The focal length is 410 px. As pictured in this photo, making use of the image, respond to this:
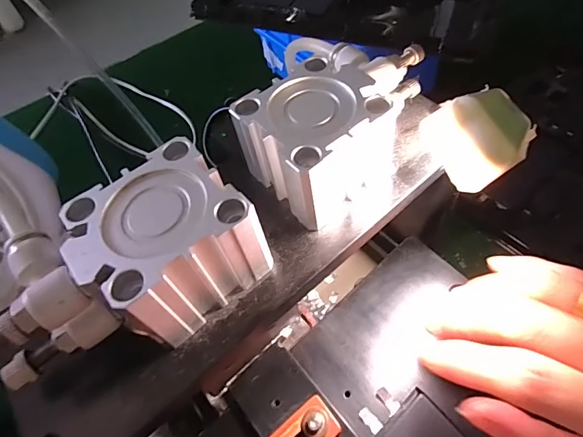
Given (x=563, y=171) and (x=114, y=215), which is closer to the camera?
(x=114, y=215)

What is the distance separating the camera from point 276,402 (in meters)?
0.221

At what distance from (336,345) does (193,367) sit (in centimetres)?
11.1

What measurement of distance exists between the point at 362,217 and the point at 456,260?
0.741ft

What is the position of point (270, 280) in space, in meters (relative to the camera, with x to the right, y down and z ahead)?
(-0.007, 0.022, 0.154)

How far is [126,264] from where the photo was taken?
122 millimetres

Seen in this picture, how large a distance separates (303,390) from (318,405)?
0.013 meters

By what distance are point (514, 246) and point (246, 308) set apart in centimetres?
28.6

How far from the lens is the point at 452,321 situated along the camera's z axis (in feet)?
0.616

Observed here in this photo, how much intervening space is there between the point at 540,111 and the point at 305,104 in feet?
1.288

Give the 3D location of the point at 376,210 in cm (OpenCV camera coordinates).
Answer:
(3.4, -0.4, 16.2)

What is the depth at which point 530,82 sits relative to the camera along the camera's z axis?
0.463m

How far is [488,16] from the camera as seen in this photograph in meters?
0.323

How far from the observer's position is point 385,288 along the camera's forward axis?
0.246m

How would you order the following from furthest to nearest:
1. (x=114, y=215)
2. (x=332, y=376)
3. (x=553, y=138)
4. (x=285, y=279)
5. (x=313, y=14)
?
1. (x=553, y=138)
2. (x=313, y=14)
3. (x=332, y=376)
4. (x=285, y=279)
5. (x=114, y=215)

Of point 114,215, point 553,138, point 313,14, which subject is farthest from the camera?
point 553,138

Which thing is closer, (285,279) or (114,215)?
(114,215)

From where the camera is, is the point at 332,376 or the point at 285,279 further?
the point at 332,376

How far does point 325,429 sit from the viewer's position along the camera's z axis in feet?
0.668

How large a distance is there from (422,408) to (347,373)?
4.1 cm

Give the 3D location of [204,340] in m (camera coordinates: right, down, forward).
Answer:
(-0.028, 0.040, 0.146)

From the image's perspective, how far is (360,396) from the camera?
219 mm

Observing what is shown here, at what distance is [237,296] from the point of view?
6.01 inches
